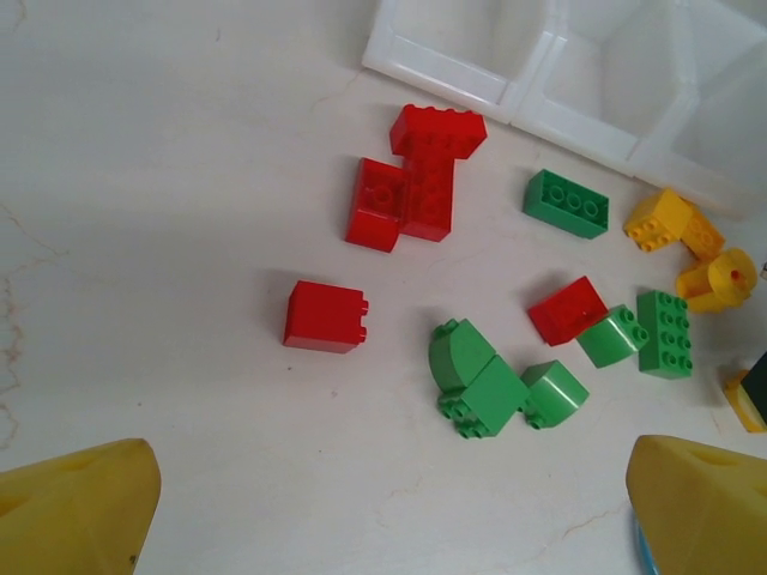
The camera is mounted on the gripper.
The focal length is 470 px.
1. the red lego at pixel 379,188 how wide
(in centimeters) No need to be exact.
3 centimetres
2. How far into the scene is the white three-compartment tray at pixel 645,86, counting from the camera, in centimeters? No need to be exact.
39 centimetres
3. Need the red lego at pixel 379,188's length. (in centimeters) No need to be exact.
6 centimetres
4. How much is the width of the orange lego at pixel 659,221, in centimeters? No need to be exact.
5 centimetres
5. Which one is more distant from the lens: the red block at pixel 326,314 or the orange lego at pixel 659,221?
The orange lego
